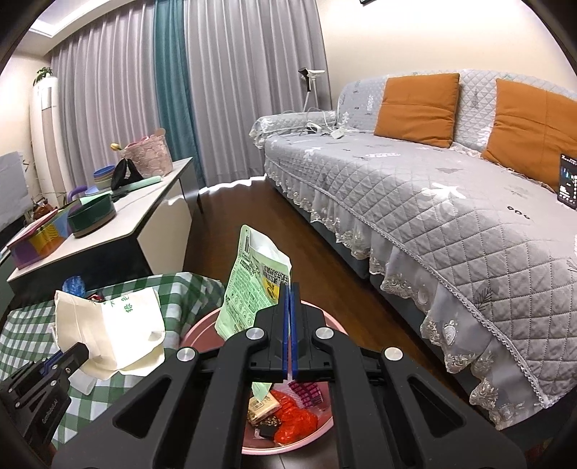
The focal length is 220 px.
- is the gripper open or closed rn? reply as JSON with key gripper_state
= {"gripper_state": "closed"}
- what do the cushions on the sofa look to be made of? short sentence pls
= They seem to be made of soft fabric.
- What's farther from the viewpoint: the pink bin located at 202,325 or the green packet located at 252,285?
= pink bin
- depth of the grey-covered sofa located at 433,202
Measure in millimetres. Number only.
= 327
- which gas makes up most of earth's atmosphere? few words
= Nitrogen, about 78%
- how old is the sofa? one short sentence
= I can't tell the sofa's age from a photo.
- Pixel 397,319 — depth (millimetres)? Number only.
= 568
